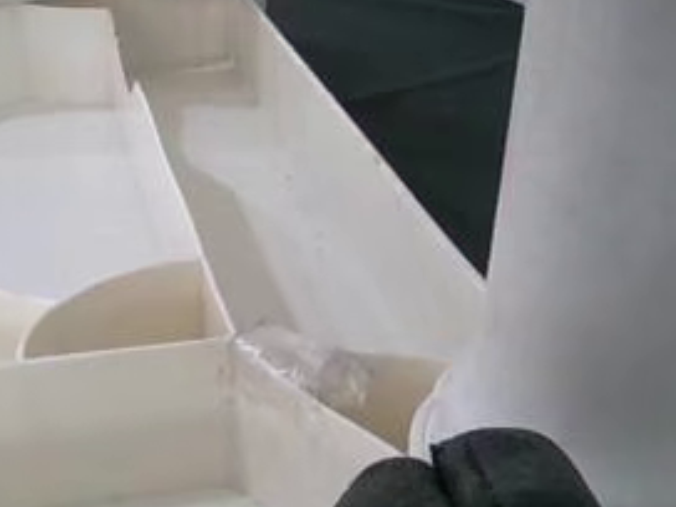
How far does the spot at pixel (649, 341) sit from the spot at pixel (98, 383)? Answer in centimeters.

~9.9 centimeters

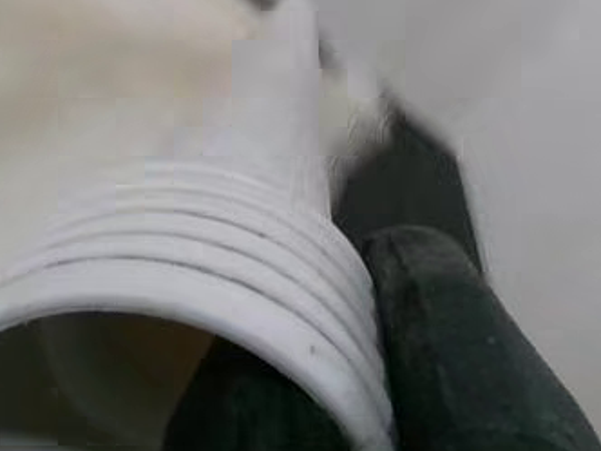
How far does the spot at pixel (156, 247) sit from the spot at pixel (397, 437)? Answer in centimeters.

~2.6 centimeters

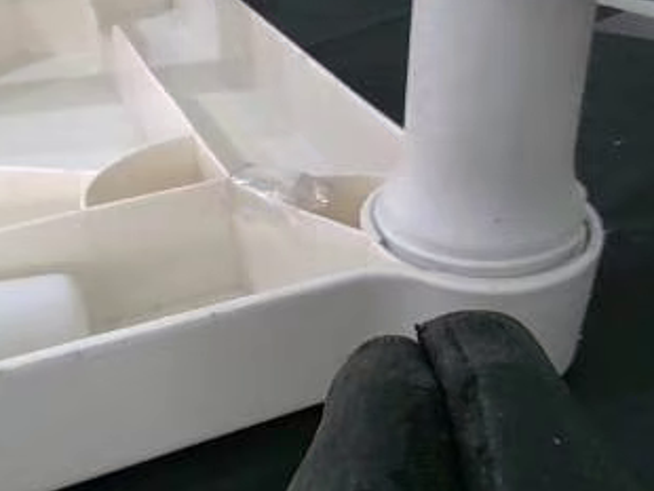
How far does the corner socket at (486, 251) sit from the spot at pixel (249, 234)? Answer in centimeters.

~7.0 centimeters

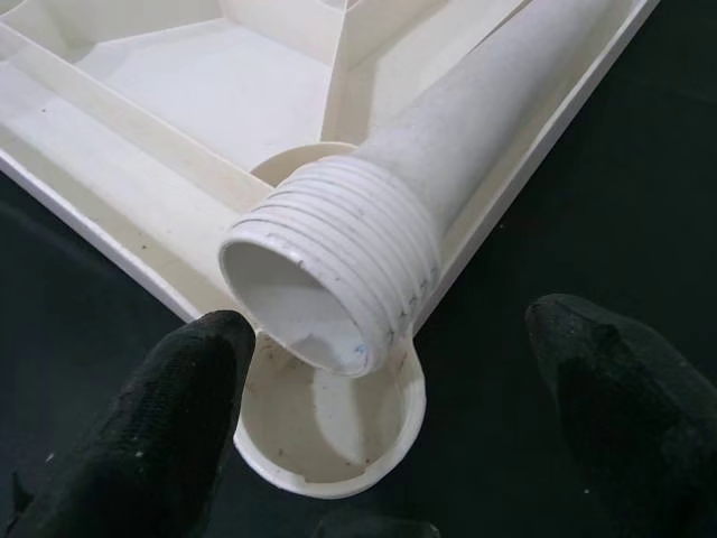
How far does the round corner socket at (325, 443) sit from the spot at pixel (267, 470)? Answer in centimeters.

~3.8 centimeters

